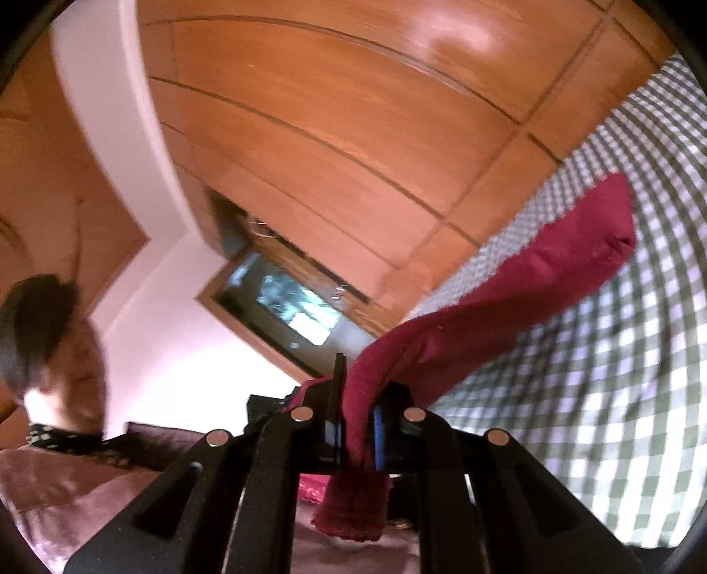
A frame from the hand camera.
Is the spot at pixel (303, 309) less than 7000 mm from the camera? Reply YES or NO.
YES
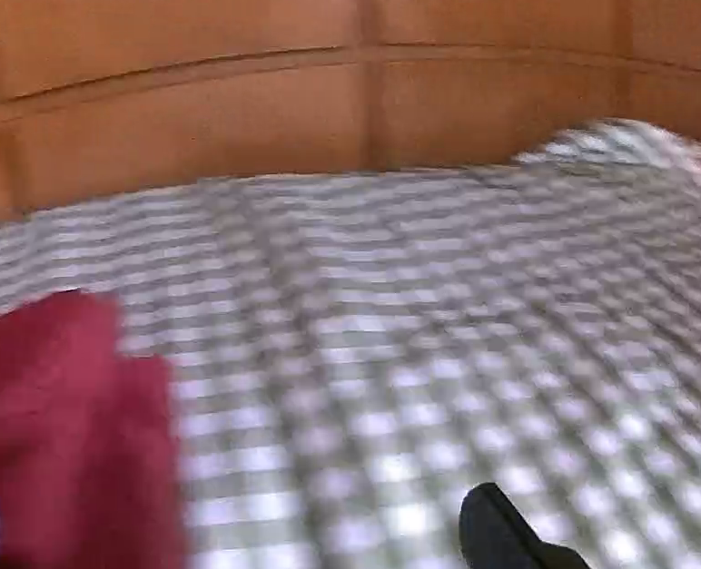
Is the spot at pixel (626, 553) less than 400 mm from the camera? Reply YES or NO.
YES
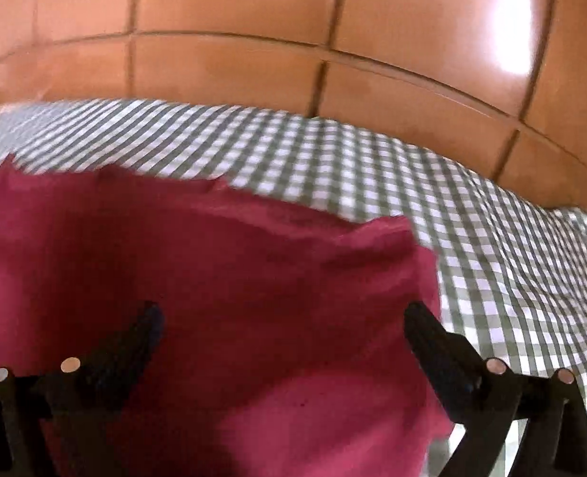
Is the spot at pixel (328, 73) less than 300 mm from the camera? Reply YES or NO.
NO
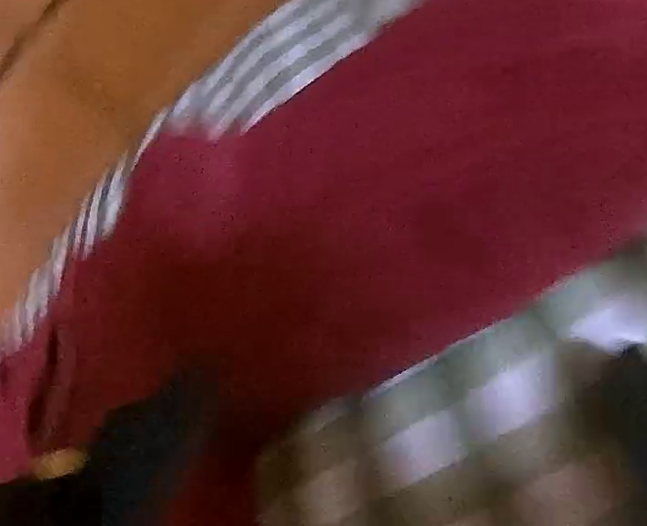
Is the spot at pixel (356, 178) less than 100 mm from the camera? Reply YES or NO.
NO
